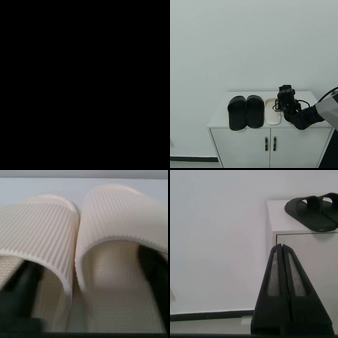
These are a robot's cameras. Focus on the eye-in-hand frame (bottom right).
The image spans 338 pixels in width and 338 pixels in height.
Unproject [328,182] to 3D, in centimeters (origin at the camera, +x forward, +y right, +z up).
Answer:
(56.8, 29.1, 27.8)

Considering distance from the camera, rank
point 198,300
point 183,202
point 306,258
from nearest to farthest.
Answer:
point 306,258
point 183,202
point 198,300

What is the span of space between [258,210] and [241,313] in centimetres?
67.0

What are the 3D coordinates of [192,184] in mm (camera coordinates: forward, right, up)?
(577, -221, 253)

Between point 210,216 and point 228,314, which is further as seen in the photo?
point 228,314

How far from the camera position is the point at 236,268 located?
2.570 feet

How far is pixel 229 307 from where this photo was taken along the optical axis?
95.8cm

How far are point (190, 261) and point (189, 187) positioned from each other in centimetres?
33.8

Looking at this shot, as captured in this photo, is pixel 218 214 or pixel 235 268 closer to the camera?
pixel 218 214

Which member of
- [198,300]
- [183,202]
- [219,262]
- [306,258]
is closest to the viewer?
[306,258]

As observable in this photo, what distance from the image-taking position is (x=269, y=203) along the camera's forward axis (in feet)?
1.794

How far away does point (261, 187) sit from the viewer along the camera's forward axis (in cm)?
58.1

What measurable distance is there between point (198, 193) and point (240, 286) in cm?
50.6

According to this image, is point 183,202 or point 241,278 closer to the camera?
point 183,202

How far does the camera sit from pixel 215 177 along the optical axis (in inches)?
22.20

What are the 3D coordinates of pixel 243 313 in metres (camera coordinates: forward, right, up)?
(0.977, -0.064, -0.383)

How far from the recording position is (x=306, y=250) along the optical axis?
1.267 ft

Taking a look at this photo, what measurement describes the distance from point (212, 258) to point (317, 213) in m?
0.520

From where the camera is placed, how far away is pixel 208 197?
60.0 centimetres

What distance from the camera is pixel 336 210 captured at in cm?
42.0

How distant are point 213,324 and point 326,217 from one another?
0.921 metres

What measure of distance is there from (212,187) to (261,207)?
19.7cm

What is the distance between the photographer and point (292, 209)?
16.38 inches
